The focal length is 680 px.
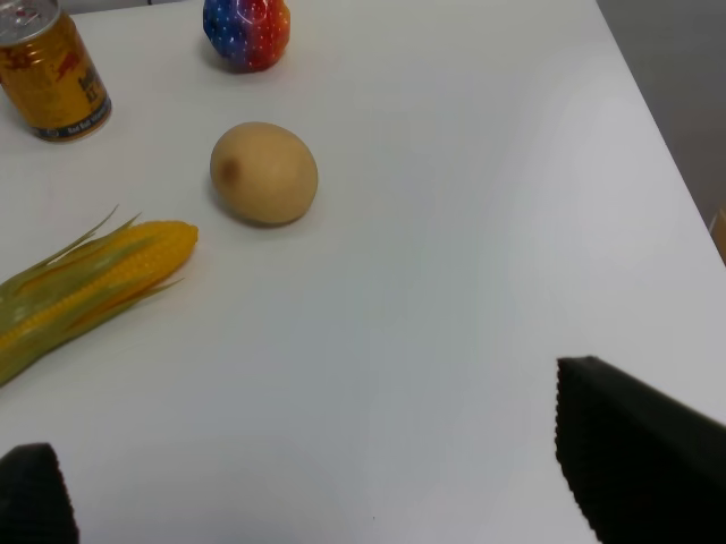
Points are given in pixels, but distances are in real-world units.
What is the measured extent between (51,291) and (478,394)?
0.864 ft

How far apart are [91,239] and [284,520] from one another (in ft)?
0.81

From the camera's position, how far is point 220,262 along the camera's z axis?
46.9 cm

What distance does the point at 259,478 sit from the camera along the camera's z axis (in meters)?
0.38

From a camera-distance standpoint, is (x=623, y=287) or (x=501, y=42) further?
(x=501, y=42)

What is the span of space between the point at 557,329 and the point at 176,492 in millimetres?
245

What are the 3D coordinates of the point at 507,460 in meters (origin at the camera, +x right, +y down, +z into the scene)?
(0.081, 0.102, 0.379)

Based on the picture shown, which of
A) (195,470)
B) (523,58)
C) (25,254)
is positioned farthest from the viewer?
(523,58)

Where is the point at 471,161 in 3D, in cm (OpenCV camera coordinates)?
(8.5, -8.8, 52.4)

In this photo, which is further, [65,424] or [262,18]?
[262,18]

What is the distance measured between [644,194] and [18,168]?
47.1 cm

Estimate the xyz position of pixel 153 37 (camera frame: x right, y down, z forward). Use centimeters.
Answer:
(-19.0, -21.9, 63.4)

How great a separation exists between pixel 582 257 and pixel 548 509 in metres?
0.18

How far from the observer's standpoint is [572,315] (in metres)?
0.44

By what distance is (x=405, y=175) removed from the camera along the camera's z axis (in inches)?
20.35

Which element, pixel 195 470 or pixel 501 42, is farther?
pixel 501 42

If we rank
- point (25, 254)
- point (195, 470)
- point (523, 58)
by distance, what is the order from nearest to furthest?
point (195, 470) < point (25, 254) < point (523, 58)

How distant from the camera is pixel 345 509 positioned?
1.195ft

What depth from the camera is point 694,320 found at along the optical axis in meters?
0.43

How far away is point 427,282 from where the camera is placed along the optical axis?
1.493ft

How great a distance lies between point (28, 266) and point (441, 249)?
282mm

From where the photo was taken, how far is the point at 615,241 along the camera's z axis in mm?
473

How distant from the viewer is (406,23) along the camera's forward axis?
63.7 cm
